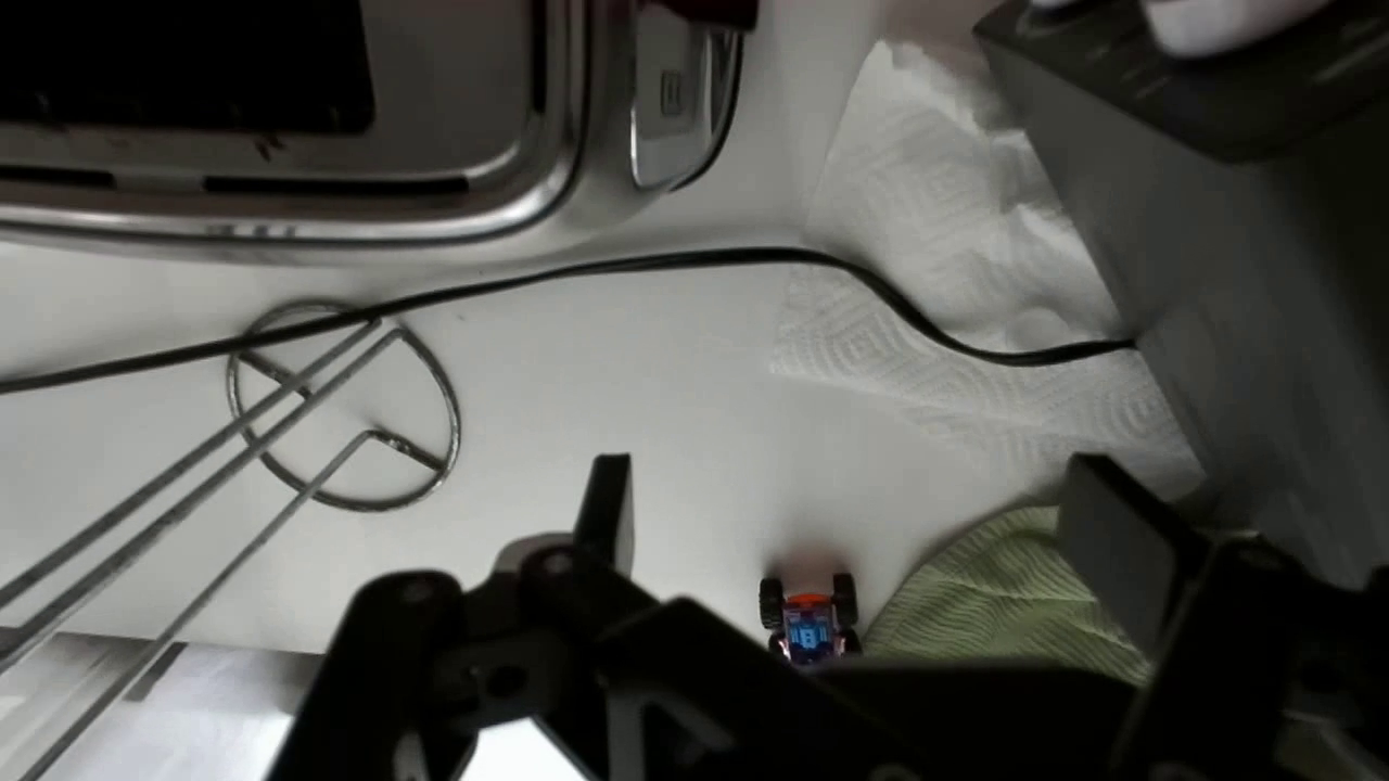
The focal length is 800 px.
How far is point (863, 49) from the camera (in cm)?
33.2
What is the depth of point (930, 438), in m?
0.40
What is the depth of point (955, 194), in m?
0.35
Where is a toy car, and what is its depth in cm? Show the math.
Pixel: (812, 619)
Endpoints: (762, 624), (856, 615)
Apparent size = √((856 - 762)² + (624 - 615)²) = 94 px
Actual size ≈ 5.2 cm
Depth = focal length · actual size / apparent size = 800 · 5.2 / 94 = 44.3 cm
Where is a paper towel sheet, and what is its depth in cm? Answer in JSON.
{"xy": [933, 204], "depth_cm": 35.2}
